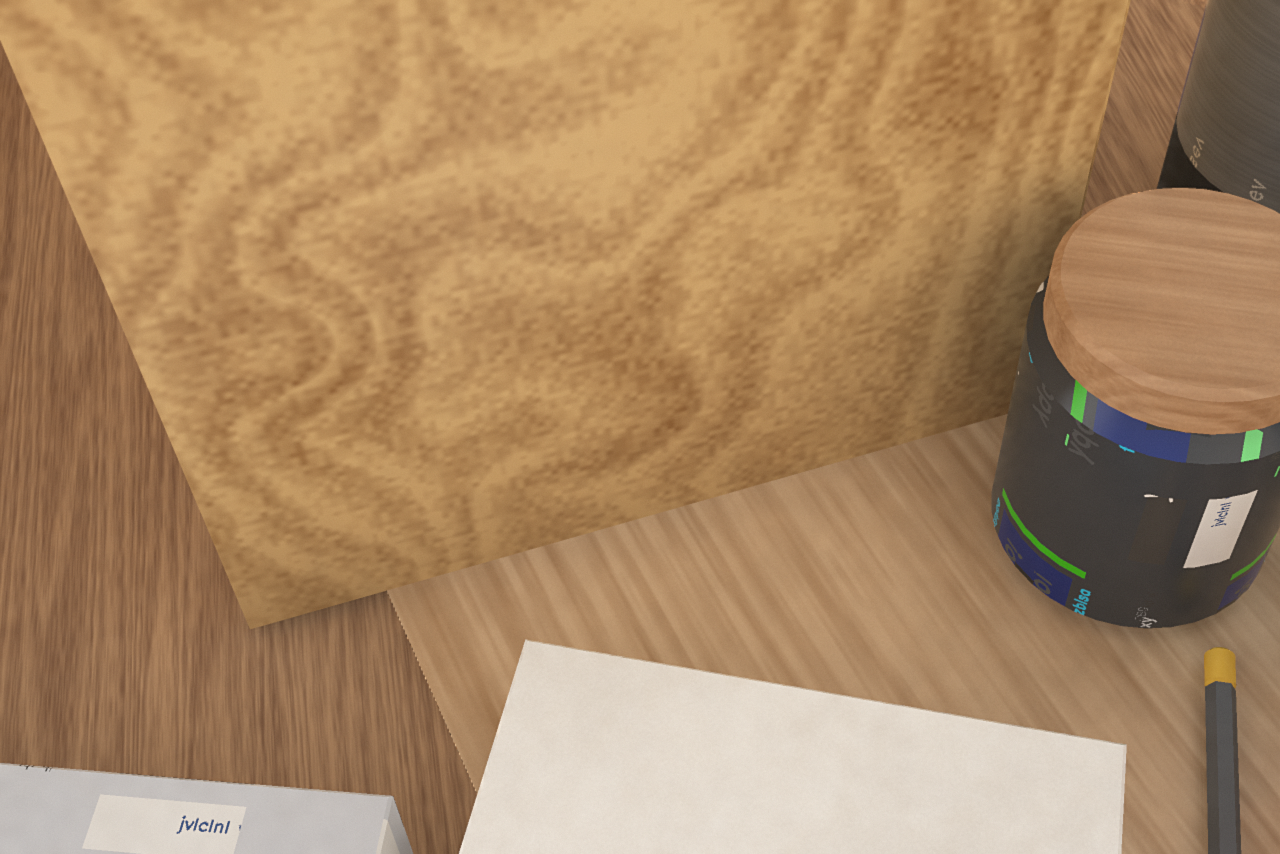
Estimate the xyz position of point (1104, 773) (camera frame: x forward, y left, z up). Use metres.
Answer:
(0.364, -0.102, -0.076)

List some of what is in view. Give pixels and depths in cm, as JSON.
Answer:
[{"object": "jar", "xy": [1148, 411], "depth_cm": 36.2}]

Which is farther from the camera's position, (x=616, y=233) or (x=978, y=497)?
(x=978, y=497)

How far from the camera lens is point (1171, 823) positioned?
39.2cm

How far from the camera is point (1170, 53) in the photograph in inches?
22.43

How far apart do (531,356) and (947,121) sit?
0.11m

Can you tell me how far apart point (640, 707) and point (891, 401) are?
120mm

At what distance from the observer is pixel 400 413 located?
391mm

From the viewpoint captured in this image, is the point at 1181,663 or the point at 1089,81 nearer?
the point at 1089,81

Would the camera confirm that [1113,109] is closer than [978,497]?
No

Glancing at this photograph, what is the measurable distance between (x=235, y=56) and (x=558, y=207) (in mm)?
80

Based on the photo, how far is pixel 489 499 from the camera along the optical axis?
1.400 feet

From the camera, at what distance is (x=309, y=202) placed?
13.20 inches

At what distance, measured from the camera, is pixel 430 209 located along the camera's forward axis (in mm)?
347

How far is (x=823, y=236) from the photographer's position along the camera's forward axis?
391 millimetres

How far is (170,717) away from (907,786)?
188mm

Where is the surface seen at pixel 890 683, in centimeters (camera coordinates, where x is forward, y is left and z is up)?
(41.9, -6.3, -6.5)

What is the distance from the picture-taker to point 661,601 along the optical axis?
43.7 cm
